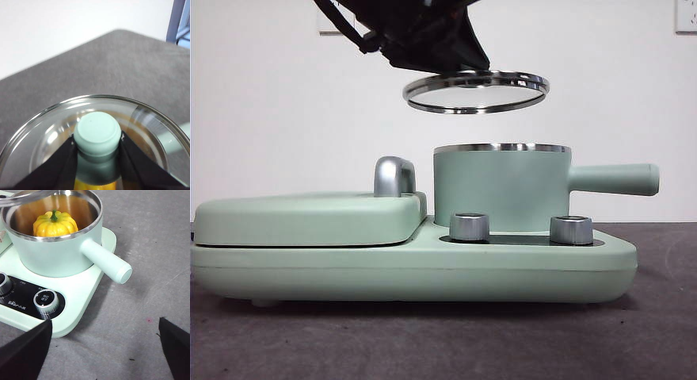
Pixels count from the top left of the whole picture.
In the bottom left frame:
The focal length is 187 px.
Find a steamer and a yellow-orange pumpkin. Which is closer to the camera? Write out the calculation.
Steamer: at (58, 250), depth ≈ 27.5 cm
Yellow-orange pumpkin: at (55, 224), depth ≈ 33.0 cm
Depths: 27.5 < 33.0
Answer: steamer
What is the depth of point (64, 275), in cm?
32.1
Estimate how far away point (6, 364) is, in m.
0.08
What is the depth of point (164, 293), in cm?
37.7
